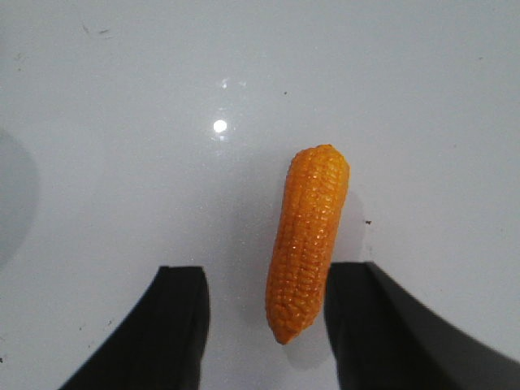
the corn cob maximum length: 13.4 cm
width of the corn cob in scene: 3.7 cm
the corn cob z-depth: 26.7 cm
